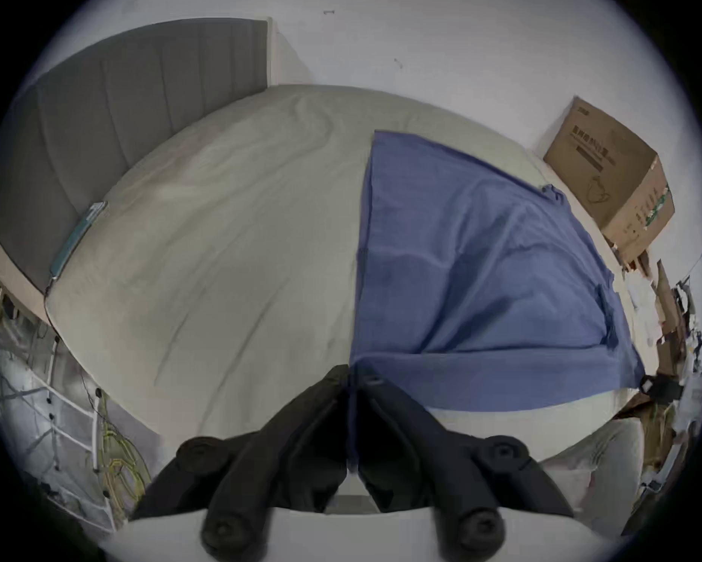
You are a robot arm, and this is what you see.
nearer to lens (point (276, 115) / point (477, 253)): Point (477, 253)
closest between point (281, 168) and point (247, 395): Point (247, 395)
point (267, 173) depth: 239mm
